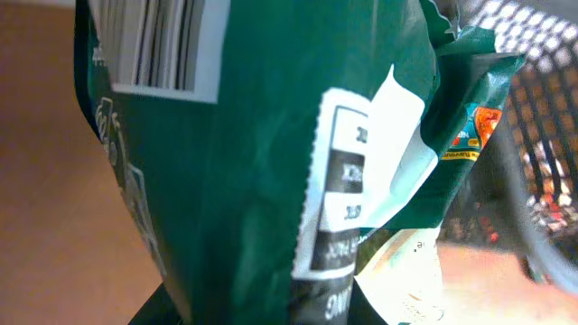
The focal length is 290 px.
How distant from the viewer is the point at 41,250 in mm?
291

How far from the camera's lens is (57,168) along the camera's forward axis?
311mm

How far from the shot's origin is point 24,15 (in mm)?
330

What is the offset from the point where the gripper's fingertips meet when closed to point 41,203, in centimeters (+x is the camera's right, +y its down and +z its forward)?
(-25.5, 0.8, 20.3)

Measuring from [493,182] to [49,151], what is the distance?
1.371 ft

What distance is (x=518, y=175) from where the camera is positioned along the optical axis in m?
0.195

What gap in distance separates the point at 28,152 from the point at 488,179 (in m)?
0.428

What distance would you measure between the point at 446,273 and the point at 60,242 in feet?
1.944

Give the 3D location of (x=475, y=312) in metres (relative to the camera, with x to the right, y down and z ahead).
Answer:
(0.354, 0.285, 0.552)

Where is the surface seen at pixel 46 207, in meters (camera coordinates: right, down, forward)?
(-0.252, 0.046, 0.300)

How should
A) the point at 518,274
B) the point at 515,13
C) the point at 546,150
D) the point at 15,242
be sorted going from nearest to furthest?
the point at 15,242 < the point at 515,13 < the point at 546,150 < the point at 518,274

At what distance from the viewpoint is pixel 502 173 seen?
20.0 centimetres

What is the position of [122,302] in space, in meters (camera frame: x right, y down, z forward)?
(-0.179, 0.150, 0.311)

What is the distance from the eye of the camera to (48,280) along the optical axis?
28.8cm

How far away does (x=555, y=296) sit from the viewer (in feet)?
2.247

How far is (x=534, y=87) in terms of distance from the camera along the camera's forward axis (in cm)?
50.2

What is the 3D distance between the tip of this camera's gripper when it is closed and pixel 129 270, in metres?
0.297

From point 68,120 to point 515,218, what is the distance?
16.91 inches

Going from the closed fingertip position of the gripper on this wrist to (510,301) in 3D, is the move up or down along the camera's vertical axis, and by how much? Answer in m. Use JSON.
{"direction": "down", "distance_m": 0.255}

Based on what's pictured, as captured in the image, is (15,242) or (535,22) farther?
(535,22)

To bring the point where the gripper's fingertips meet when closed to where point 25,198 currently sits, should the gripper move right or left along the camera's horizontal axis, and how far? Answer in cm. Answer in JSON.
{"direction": "left", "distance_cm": 26.7}

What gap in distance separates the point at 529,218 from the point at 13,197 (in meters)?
0.447

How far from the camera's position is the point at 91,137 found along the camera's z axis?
332 millimetres

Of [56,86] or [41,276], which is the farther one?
[56,86]

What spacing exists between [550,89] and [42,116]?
0.729 meters

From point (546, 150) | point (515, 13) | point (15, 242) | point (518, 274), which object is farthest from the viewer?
point (518, 274)

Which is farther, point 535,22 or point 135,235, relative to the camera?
point 535,22
